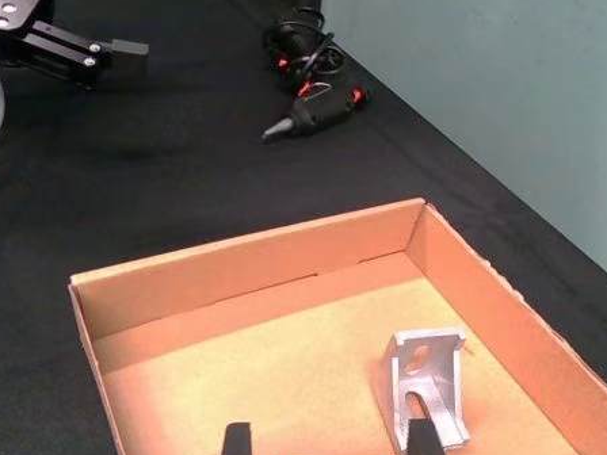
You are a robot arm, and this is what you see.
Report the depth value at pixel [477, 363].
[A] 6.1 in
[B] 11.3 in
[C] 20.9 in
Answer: B
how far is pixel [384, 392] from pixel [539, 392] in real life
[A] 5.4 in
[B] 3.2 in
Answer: B
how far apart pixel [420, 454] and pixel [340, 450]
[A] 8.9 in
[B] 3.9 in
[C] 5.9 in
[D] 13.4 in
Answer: B
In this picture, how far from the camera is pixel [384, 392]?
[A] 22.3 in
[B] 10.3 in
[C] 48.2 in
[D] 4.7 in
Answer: B
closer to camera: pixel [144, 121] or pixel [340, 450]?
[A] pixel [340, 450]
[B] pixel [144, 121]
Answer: A
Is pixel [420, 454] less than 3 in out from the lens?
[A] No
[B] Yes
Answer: A
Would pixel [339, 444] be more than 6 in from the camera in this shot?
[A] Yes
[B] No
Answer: A
